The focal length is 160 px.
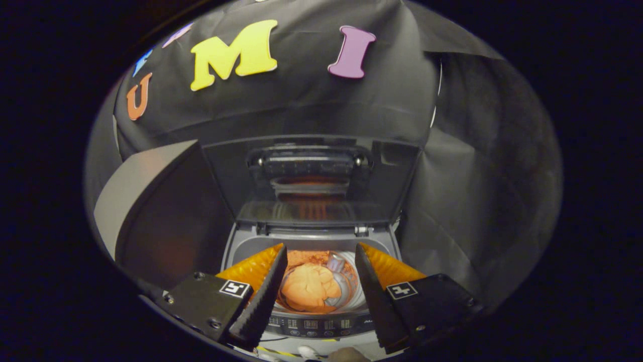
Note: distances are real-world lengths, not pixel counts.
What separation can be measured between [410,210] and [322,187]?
22.35 inches

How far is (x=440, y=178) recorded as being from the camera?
1.600ft

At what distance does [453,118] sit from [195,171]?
0.74m

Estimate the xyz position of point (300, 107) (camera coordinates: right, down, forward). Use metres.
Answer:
(-0.095, -0.318, 0.528)

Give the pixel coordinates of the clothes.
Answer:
(309, 286)

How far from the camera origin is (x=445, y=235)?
0.46m

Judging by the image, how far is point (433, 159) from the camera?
510 millimetres

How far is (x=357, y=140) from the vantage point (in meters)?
0.23

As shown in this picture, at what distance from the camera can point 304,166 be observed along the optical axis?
243 mm

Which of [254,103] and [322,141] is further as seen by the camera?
[254,103]

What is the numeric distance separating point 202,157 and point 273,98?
367mm

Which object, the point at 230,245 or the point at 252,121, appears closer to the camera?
the point at 230,245

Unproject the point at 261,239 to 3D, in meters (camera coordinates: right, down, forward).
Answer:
(-0.142, 0.141, 0.316)

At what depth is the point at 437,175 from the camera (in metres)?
0.50

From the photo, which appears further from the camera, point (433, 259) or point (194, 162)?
point (433, 259)

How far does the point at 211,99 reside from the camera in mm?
397

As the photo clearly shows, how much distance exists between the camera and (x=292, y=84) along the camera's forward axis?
0.45 meters

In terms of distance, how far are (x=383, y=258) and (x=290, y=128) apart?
59.4 cm
